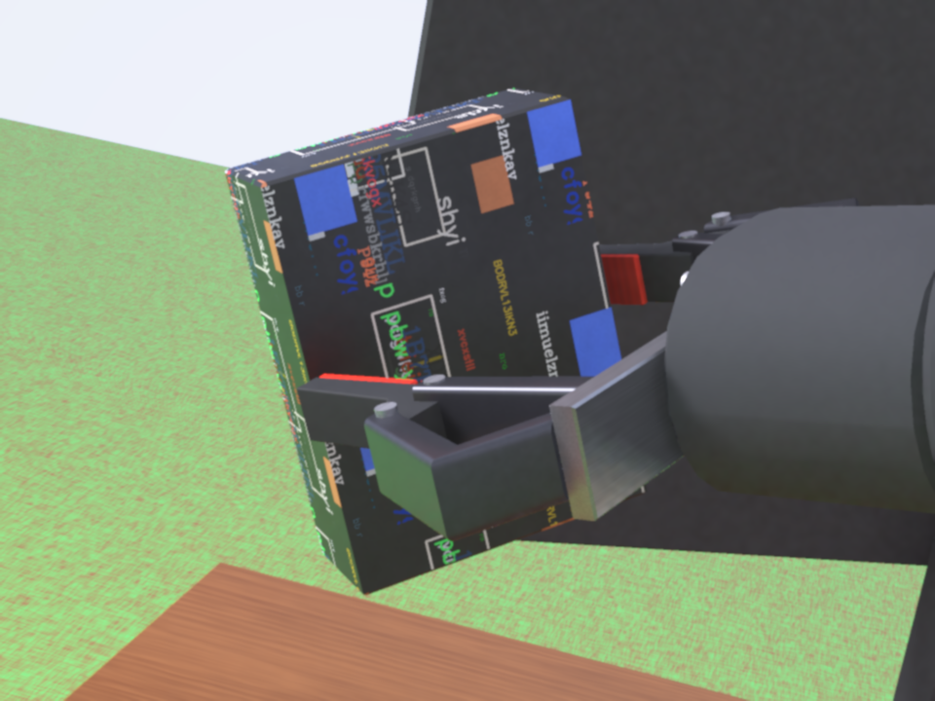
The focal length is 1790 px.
how about the box at x=424, y=290, is it farther than 500 millimetres from the camera
Answer: No
Does the camera see the spot at x=698, y=397 from a shorter distance than the spot at x=697, y=166?
Answer: Yes
In this picture, how far from the camera is the spot at x=689, y=531 (mm)?
Answer: 693 millimetres
How far into the scene is the spot at x=775, y=594, counting from the camera (mm)?
Answer: 2782 millimetres
